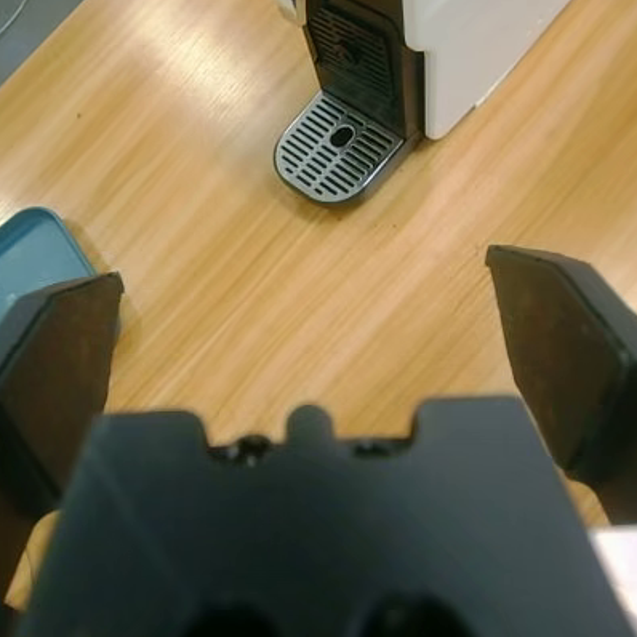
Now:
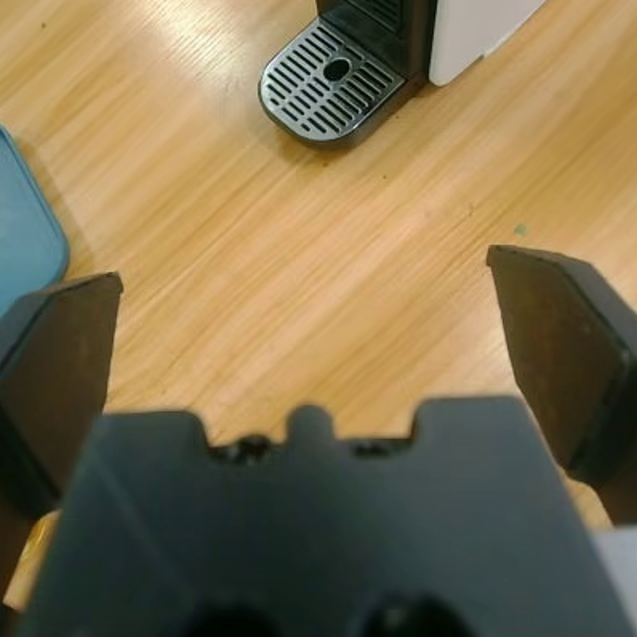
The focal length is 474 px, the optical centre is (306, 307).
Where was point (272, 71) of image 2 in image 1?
[285, 143]
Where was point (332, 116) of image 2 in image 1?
[341, 178]
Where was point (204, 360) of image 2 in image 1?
[246, 407]
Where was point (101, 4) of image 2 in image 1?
[128, 91]
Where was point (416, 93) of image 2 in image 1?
[416, 147]
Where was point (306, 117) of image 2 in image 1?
[318, 182]
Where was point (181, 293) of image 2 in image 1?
[221, 347]
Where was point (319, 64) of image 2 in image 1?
[325, 133]
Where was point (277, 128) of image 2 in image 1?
[293, 193]
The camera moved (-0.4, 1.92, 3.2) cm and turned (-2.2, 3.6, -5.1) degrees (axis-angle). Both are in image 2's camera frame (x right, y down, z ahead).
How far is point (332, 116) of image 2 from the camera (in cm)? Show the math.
Match in image 1: (341, 178)
Lens distortion: small
With the camera's turn undone = (341, 178) rotated by (2.2, -3.6, 5.1) degrees = (324, 161)
Parallax in y = 161 − 116 = 45 px
Pixels from centre = 161 − 307 = -146 px
Depth = (focal length × move down − pixels from centre × move ahead) ÷ parallax = (474 × 1.92 − (-146) × 3.2) ÷ 45 = (910.08 − (-467.2)) ÷ 45 = 1377.28 ÷ 45 = 30.6 cm
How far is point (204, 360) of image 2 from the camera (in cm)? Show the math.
Match in image 1: (246, 407)
Lens distortion: small
With the camera's turn undone = (246, 407) rotated by (2.2, -3.6, 5.1) degrees = (208, 382)
Parallax in y = 382 − 360 = 22 px
Pixels from centre = 382 − 307 = 75 px
Depth = (focal length × move down − pixels from centre × move ahead) ÷ parallax = (474 × 1.92 − 75 × 3.2) ÷ 22 = (910.08 − 240) ÷ 22 = 670.08 ÷ 22 = 30.5 cm
